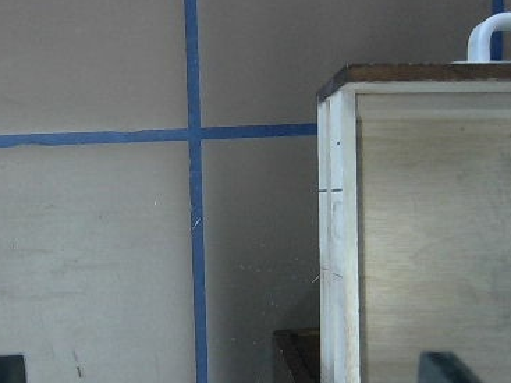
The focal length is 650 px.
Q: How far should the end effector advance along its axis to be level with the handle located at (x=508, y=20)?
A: Approx. 24.1 cm
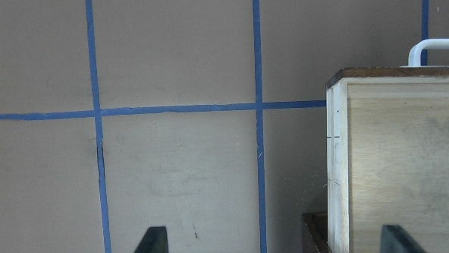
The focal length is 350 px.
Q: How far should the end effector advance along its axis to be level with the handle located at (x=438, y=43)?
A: Approx. 23.9 cm
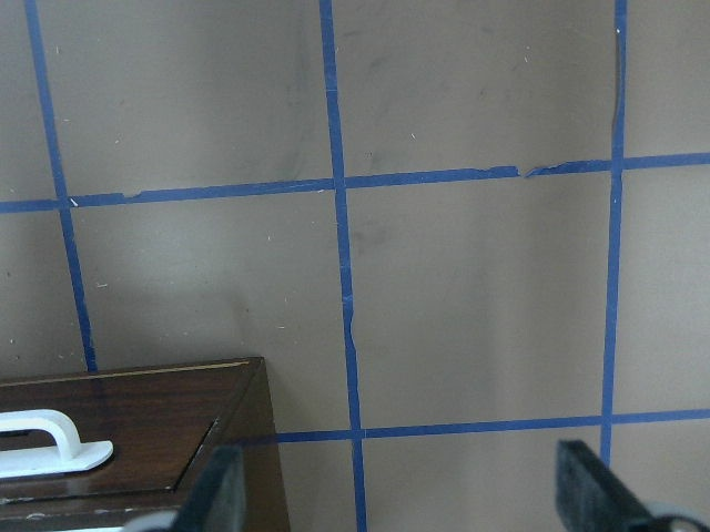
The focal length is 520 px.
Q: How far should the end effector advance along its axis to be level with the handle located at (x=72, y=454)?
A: Approx. 15.1 cm
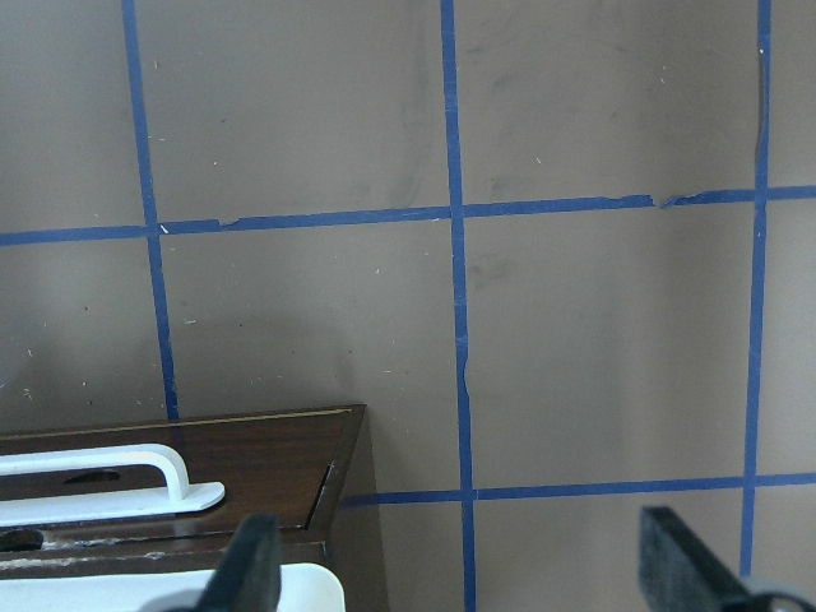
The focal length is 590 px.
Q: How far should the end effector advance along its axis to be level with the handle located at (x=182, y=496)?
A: Approx. 16.5 cm
